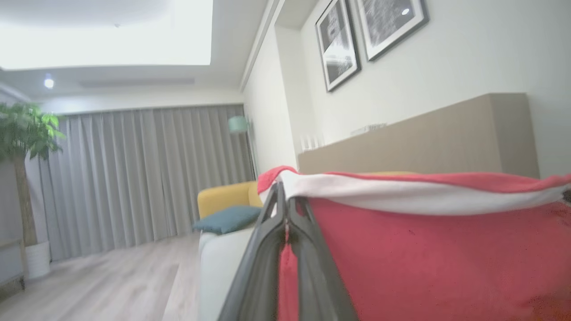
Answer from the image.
- What margin of depth does the spot at (212, 26) have over the spot at (462, 151) in cm? Number only.
= 158
- Check whether the distance from the camera to the spot at (285, 152) is below 360 centimeters. True or false?
= True.
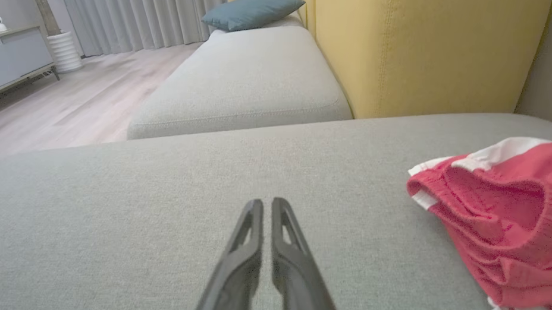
- Check whether the distance from the camera to the spot at (255, 186) is below 24 centimeters. True or false?
= False.
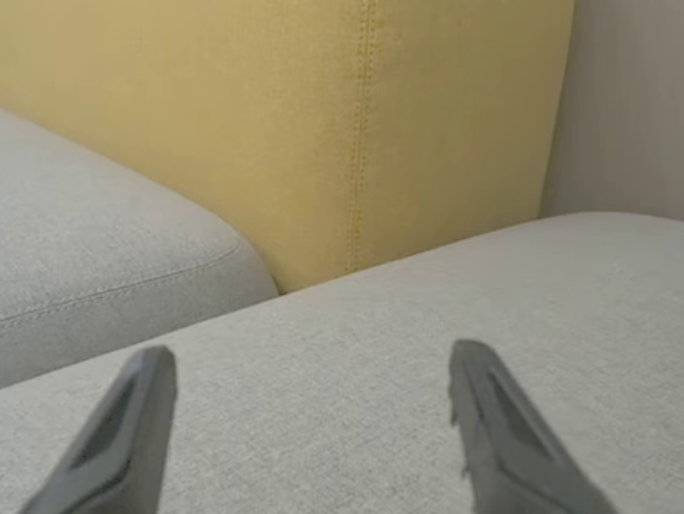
- Check whether the distance from the camera to the yellow backrest at (266, 42) is below 110 centimeters. True or false?
= True.
